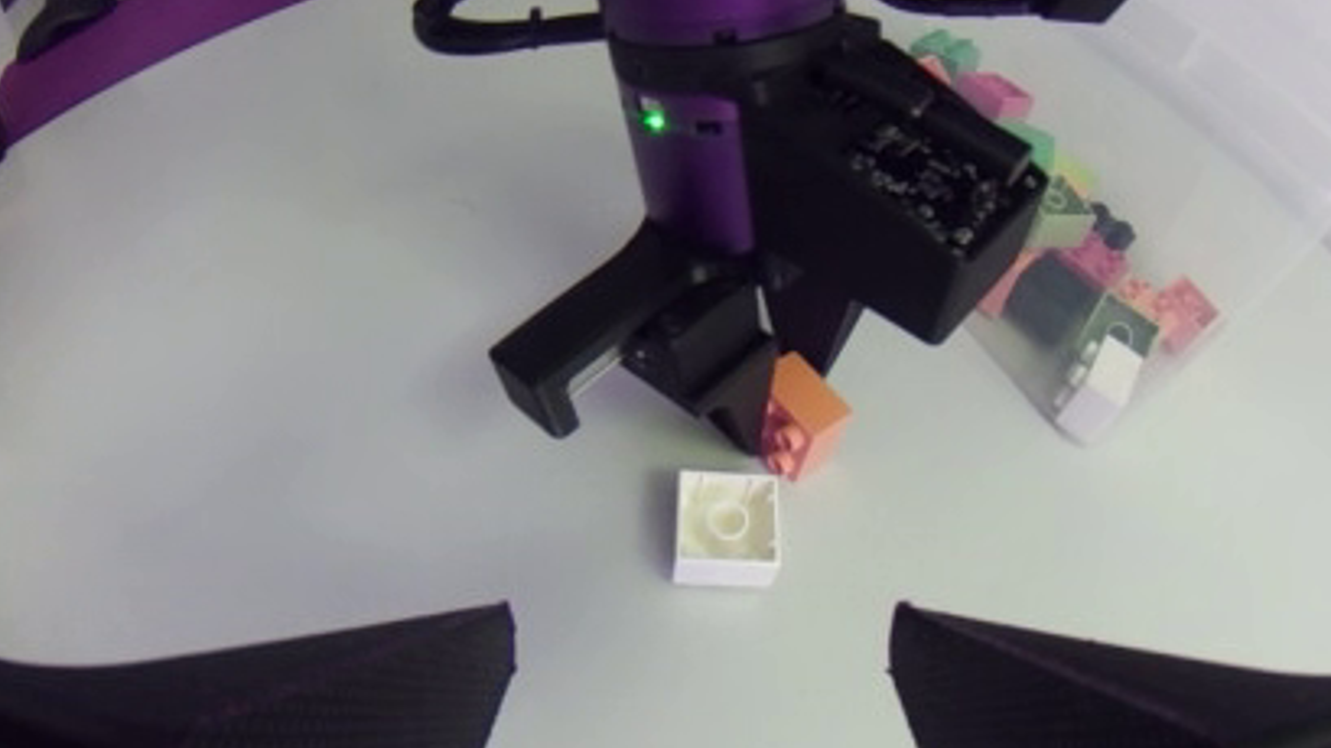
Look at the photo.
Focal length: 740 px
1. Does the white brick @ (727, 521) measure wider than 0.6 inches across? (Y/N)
Y
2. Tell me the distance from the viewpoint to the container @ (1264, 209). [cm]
16.1 centimetres
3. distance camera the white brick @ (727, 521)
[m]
0.237 metres
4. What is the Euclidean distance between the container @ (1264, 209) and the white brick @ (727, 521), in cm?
19.4 centimetres
